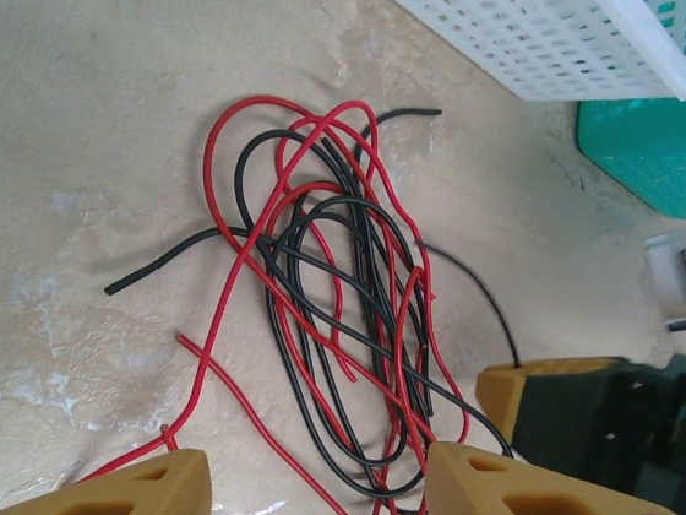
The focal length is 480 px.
Input: Turning the camera which way, left or right, would fail to move the white basket located at column 553, row 49 toward the centre of the frame?
[1] right
[2] left
Output: 2
Input: Which way should the camera pan to push the white basket located at column 553, row 49 out of the frame as quickly as possible: right or left?
[1] right
[2] left
Output: 2
Input: Would you need to subtract from the teal basket located at column 648, row 144's x-coordinate to reach the centre's x?
[1] yes
[2] no
Output: 1
